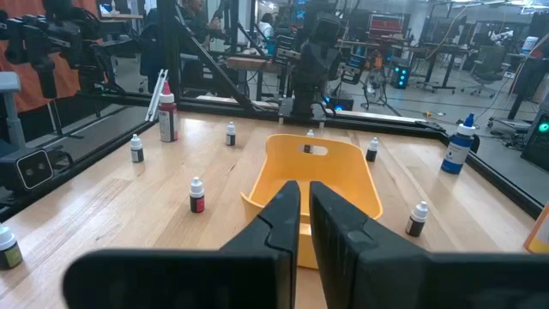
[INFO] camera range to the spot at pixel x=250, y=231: 6.8 cm
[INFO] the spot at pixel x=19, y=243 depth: 29.5 cm
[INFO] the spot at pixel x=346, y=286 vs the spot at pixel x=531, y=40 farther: The spot at pixel x=531, y=40
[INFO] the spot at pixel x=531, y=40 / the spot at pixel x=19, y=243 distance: 545.8 cm
